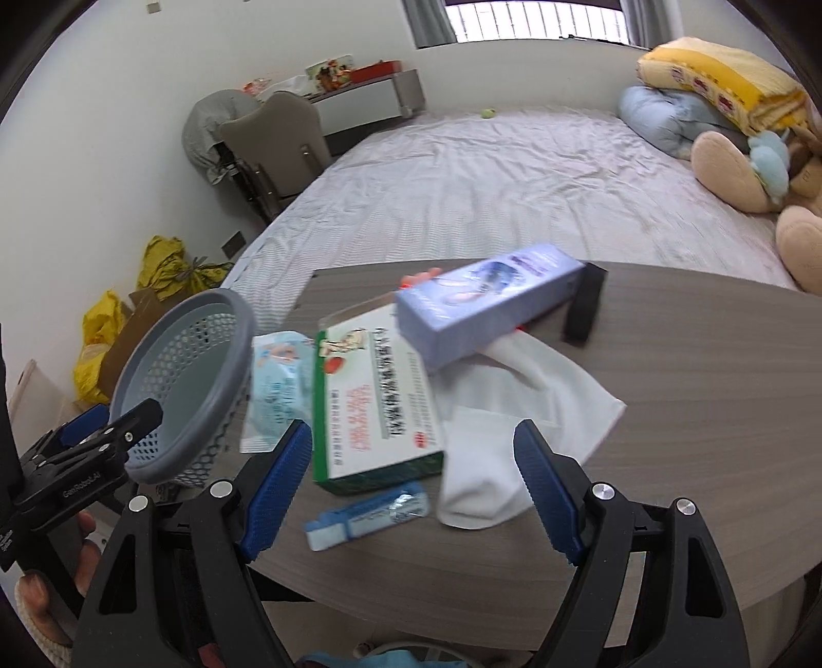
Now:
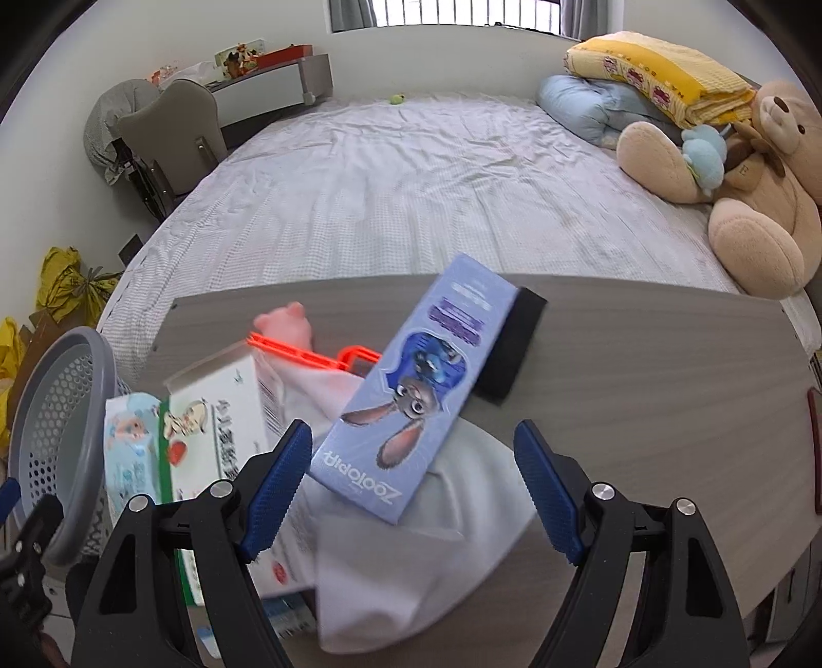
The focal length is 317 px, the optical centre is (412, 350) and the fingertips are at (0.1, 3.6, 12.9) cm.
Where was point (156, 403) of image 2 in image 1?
[305, 338]
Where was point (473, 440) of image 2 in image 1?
[563, 366]
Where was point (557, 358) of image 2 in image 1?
[625, 320]
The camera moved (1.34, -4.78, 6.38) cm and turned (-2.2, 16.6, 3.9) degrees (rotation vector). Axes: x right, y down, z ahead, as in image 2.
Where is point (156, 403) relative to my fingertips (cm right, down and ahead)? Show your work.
In image 1: (305, 338)
Lens distortion: too large to triangulate
Estimated depth: about 16.2 cm
Right of the camera: about -17.6 cm
Down from the camera: about 3.6 cm
Offset = (right, down, depth) - fingertips = (-17.6, 3.6, 16.2) - (0.1, 3.6, 12.9) = (-17.7, 0.0, 3.3) cm
Between the fingers? no
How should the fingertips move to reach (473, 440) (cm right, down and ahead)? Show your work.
In image 1: (563, 366)
Lens distortion: small
With the camera's turn undone = (563, 366) rotated by (2.2, -16.6, -3.9) degrees = (462, 346)
Shift in y = 346 - 440 = -94 px
Pixels from centre = 346 - 350 = -4 px
Depth = (focal length * move down - pixels from centre * move ahead) / shift = (317 * (-4.78) - (-4) * 6.38) / (-94) = (-1515.26 - (-25.52)) / (-94) = -1489.74 / (-94) = 15.8 cm
Right of the camera: about 3.2 cm
Down from the camera: about 4.7 cm
Offset = (right, down, depth) - fingertips = (3.2, 4.7, 15.8) - (0.1, 3.6, 12.9) = (3.1, 1.1, 2.9) cm
Between the fingers? no
